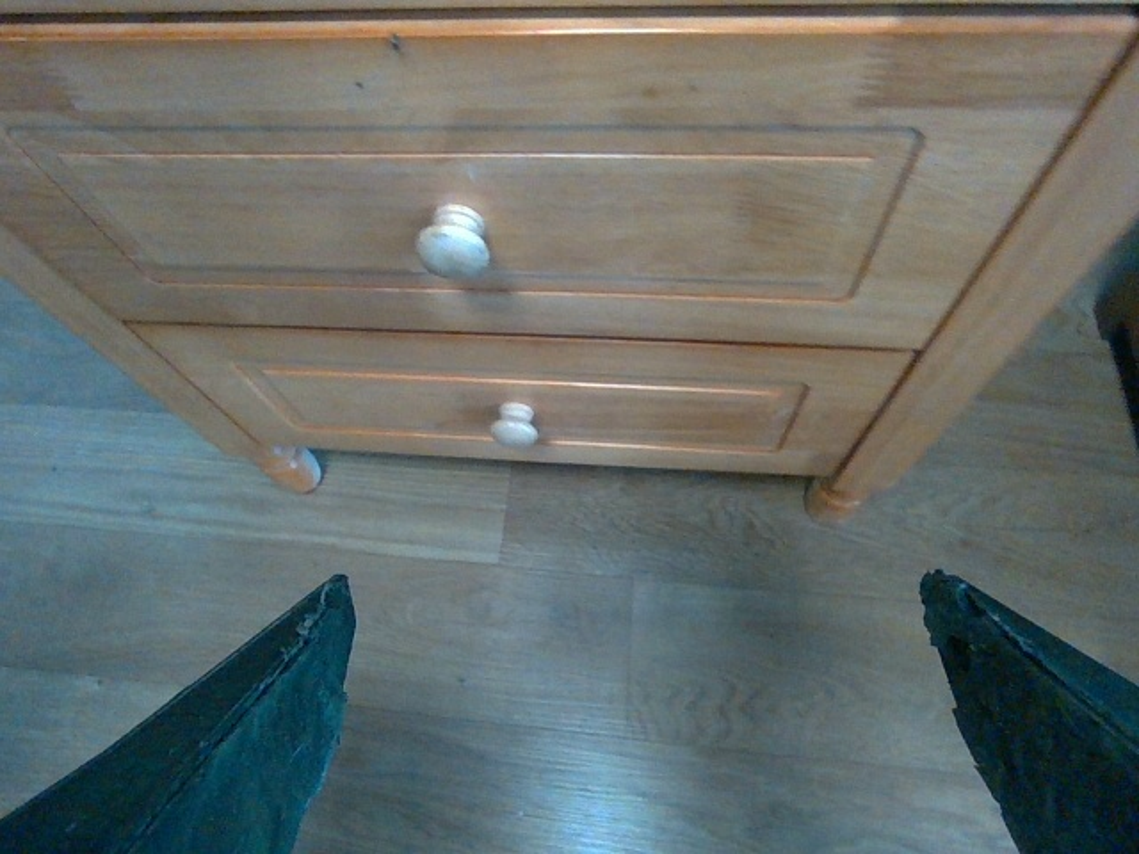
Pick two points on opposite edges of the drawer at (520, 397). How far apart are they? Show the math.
True size ~ 37.1 cm
Edges: (192, 382), (873, 414)
Size in pixels = sqrt((873 - 192)**2 + (414 - 382)**2) = 682 px
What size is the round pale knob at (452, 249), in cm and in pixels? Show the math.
True size ~ 2.6 cm
Edges: (452, 205), (452, 278)
Size in pixels = 278 - 205 = 73 px
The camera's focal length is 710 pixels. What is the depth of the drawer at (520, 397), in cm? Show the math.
Distance = focal length * true size / size in pixels = 710 * 37.1 / 682 = 38.6 cm
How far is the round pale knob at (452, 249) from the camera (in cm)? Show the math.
Distance = focal length * true size / size in pixels = 710 * 2.6 / 73 = 25.3 cm
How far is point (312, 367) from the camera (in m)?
0.370
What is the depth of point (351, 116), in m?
0.221
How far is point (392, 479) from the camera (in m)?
0.589
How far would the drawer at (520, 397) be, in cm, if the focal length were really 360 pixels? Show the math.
Distance = focal length * true size / size in pixels = 360 * 37.1 / 682 = 19.6 cm
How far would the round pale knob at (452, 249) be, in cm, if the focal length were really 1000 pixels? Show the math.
Distance = focal length * true size / size in pixels = 1000 * 2.6 / 73 = 35.6 cm
